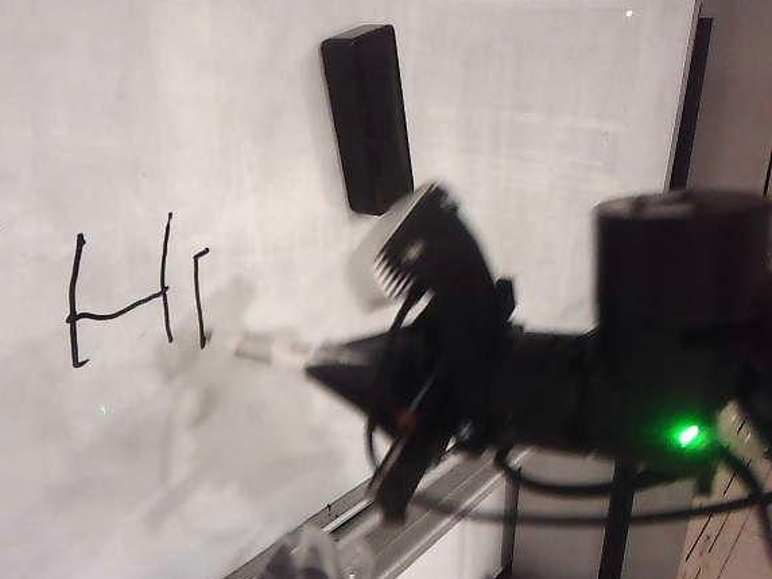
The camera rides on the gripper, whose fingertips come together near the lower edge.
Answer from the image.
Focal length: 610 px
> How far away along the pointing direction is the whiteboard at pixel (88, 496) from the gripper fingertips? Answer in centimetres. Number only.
20.2
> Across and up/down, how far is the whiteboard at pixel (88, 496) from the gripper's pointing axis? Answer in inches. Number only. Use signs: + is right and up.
-5.9, -7.4
